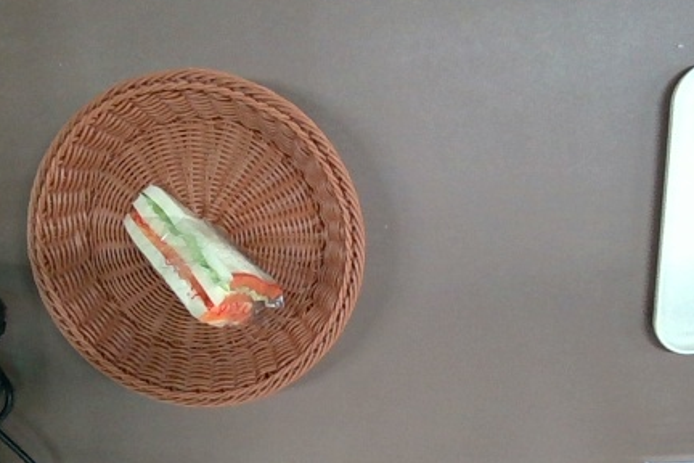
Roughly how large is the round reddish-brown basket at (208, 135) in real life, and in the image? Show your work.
Real span ~ 29.0 cm
Opposite edges: (75, 116), (318, 359)
Span in the image = sqrt((318 - 75)**2 + (359 - 116)**2) = 344 px
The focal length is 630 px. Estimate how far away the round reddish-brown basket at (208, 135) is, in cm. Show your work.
Depth = focal length * real span / span in the image = 630 * 29.0 / 344 = 53.1 cm
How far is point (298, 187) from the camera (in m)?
0.562
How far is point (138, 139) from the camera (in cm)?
55.6
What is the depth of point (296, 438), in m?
0.638
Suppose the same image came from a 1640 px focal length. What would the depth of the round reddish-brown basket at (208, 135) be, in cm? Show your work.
Depth = focal length * real span / span in the image = 1640 * 29.0 / 344 = 138.3 cm
